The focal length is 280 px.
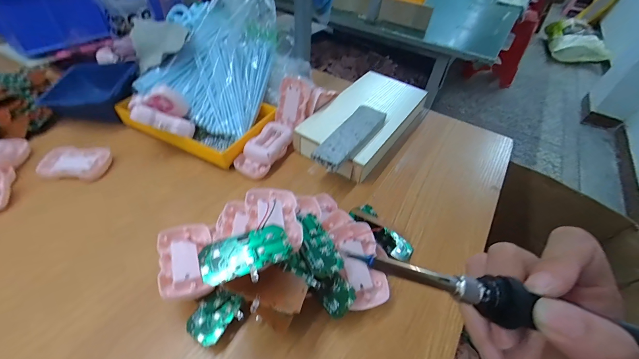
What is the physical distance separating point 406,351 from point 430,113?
17.42 inches

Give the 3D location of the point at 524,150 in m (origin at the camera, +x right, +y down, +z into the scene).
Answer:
(1.196, -0.168, 1.639)

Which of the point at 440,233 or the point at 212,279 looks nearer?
the point at 212,279

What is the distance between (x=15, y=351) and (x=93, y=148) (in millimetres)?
291

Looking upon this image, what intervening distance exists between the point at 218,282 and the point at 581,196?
96.4 centimetres

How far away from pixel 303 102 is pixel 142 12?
1.546 ft

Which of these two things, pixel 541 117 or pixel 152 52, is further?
pixel 541 117

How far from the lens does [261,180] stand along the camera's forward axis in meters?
0.44

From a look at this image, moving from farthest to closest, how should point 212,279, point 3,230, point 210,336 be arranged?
1. point 3,230
2. point 210,336
3. point 212,279

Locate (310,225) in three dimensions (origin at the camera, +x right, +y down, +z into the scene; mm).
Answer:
(-10, 52, 313)

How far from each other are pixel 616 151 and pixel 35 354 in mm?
2173

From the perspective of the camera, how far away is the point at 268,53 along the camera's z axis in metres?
0.54

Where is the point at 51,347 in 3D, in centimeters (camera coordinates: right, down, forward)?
(-26.4, 16.6, 27.7)

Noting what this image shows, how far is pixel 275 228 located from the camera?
0.26 m

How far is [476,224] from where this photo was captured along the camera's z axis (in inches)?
15.26

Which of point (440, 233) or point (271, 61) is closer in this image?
point (440, 233)

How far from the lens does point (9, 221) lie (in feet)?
1.20

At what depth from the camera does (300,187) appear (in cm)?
43.4

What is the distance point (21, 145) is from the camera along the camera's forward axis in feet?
1.46

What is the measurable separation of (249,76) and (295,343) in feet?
1.40

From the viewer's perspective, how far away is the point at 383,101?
0.52 meters

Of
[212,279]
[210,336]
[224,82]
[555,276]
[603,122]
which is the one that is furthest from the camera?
[603,122]

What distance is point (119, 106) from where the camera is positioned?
484 millimetres
